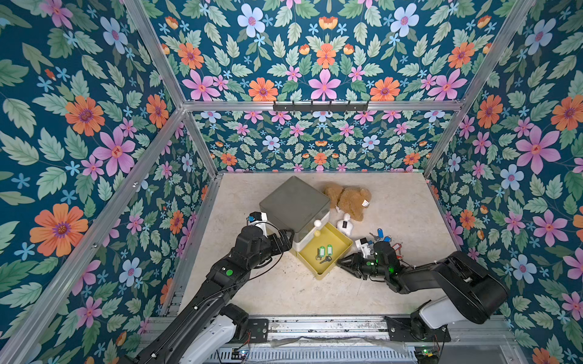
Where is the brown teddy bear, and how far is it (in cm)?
(351, 200), 97.0 cm
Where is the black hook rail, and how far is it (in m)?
(294, 108), 0.940 m
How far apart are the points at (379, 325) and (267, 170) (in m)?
0.905
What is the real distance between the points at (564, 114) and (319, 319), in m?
0.943
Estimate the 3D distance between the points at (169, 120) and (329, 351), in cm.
102.2
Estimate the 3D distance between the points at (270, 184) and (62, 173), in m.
0.753
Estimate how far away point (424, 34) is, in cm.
76.6
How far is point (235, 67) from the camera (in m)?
0.842
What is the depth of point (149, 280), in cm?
79.3
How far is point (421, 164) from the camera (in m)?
1.235
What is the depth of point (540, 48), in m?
0.661
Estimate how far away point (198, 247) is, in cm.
95.6
